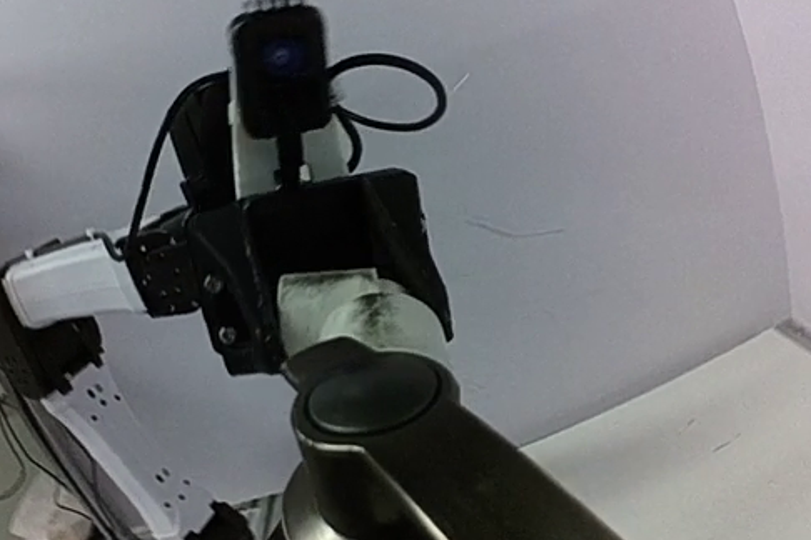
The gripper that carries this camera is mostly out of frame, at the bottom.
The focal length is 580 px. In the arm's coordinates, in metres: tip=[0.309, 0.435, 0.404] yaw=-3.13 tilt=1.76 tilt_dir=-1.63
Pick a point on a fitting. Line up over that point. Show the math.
Fitting: pixel (374, 397)
Going straight down, the gripper lands: below the picture
Offset right in the picture ≈ 0.008 m
Offset up in the picture ≈ -0.013 m (measured parallel to the ground, though from here the point appears above the landing spot)
Picture right, in the arm's axes = (cos(yaw), sin(yaw)) = (cos(-3.13), sin(-3.13)) = (-1.000, -0.012)
Picture up, in the arm's axes = (-sin(yaw), cos(yaw)) = (0.012, -1.000)
Move = offset right * picture right + offset up * picture up = 0.008 * (-1.000, -0.012) + (-0.013) * (0.012, -1.000) = (-0.008, 0.013) m
Goal = tip + move = (0.309, 0.435) + (-0.008, 0.013) = (0.301, 0.448) m
Distance to move = sqrt((-0.008)^2 + 0.013^2) = 0.015 m
Lined up before the move (within 0.02 m)? 0.015 < 0.02, so yes
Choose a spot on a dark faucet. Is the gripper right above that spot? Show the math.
Dark faucet: pixel (397, 482)
Going straight down, the gripper lands: below the picture
Offset right in the picture ≈ 0.010 m
Offset up in the picture ≈ -0.027 m (measured parallel to the ground, though from here the point appears above the landing spot)
Picture right, in the arm's axes = (cos(yaw), sin(yaw)) = (cos(-3.13), sin(-3.13)) = (-1.000, -0.012)
Picture up, in the arm's axes = (-sin(yaw), cos(yaw)) = (0.012, -1.000)
Move = offset right * picture right + offset up * picture up = 0.010 * (-1.000, -0.012) + (-0.027) * (0.012, -1.000) = (-0.010, 0.027) m
Goal = tip + move = (0.309, 0.435) + (-0.010, 0.027) = (0.299, 0.462) m
Distance to move = sqrt((-0.010)^2 + 0.027^2) = 0.029 m
Lined up (within 0.02 m)? 0.029 >= 0.02, so no
